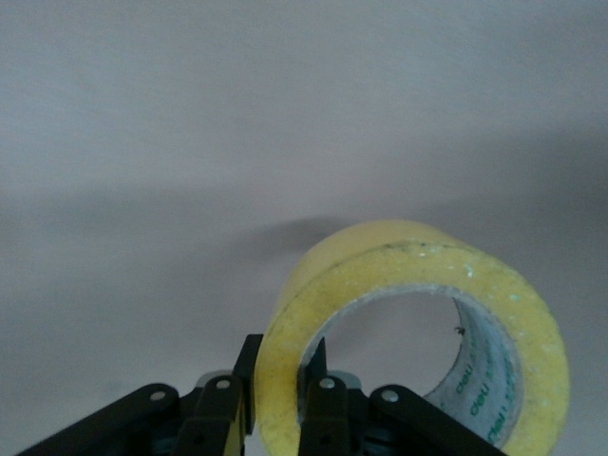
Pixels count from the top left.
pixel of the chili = Not in this picture.
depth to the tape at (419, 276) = 11.9 centimeters.
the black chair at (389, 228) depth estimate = Can't see any black chair.
